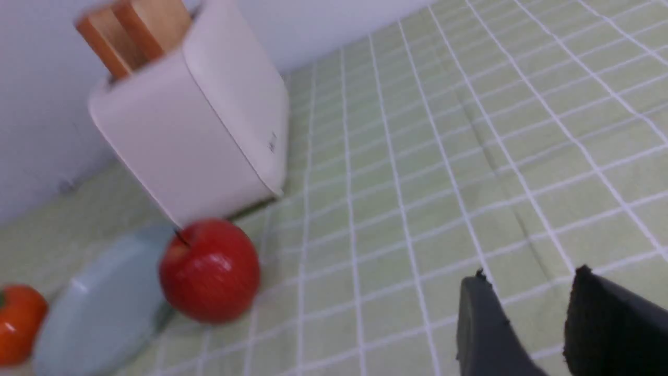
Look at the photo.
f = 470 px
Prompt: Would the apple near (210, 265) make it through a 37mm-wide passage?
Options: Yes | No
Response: No

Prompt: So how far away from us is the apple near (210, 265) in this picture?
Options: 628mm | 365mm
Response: 365mm

